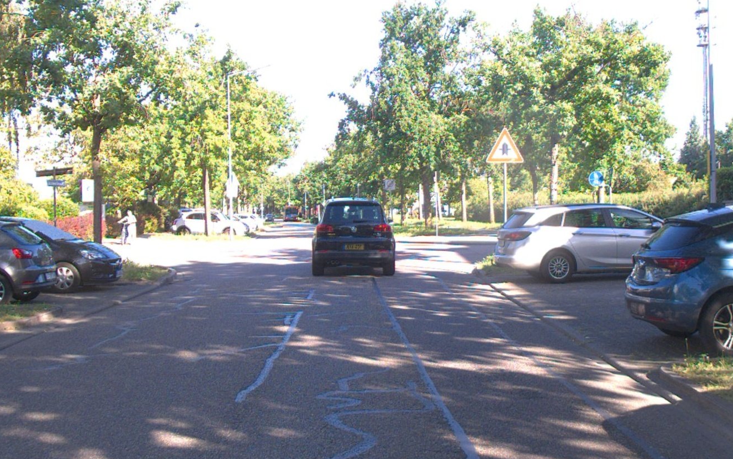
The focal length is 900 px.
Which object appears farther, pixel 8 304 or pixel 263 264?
pixel 263 264

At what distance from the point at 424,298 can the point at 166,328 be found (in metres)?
4.64

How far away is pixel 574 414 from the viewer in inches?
270

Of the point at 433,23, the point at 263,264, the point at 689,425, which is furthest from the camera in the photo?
the point at 433,23

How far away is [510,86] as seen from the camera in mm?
19578

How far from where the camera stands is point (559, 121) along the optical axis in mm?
21009

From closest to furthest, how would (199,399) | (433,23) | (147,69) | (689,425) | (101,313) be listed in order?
(689,425), (199,399), (101,313), (147,69), (433,23)

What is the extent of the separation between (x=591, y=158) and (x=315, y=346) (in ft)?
107

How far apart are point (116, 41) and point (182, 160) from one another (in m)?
23.1

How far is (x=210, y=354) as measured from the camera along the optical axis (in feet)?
31.8

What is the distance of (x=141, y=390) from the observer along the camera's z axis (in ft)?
26.0

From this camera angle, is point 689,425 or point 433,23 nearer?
point 689,425

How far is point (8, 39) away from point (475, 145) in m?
34.1

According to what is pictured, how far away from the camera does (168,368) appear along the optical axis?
9035 mm

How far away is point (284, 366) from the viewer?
867 cm

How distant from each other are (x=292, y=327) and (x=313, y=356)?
2.28 meters

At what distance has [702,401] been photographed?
7.10m

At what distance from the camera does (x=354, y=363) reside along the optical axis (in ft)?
29.2

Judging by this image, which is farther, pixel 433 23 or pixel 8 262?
pixel 433 23

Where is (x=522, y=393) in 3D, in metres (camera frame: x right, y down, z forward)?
(1.31, 1.30, 7.53)

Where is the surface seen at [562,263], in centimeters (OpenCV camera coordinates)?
(386, 64, 1757)

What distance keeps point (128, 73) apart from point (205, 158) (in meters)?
27.0

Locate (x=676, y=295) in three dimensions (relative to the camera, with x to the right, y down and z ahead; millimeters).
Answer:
(3099, 624, 8908)
